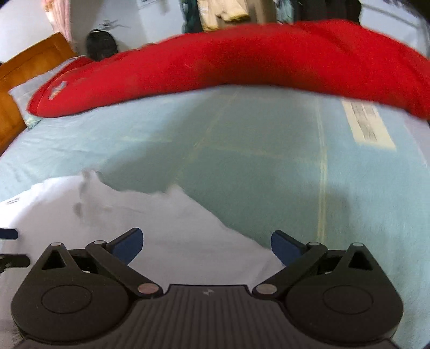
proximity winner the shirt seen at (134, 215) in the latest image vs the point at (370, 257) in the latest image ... The point at (370, 257) in the latest image
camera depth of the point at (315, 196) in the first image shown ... 179 mm
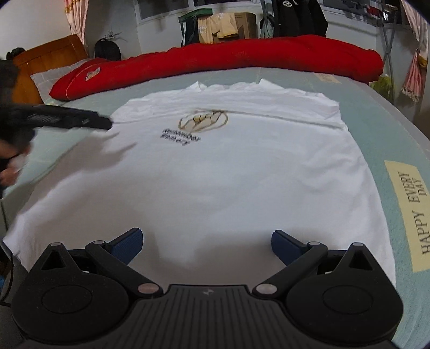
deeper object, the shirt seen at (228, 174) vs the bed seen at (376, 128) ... The bed
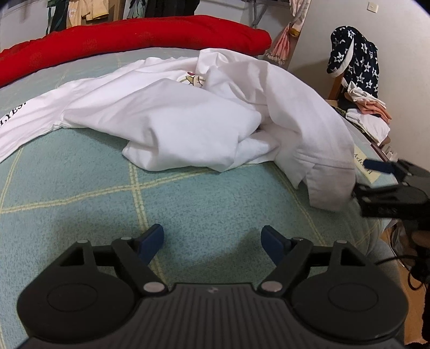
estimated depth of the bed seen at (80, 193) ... 152 mm
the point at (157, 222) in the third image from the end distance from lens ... 186 mm
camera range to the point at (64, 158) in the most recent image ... 173 mm
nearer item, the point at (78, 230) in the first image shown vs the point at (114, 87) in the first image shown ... The point at (78, 230) in the first image shown
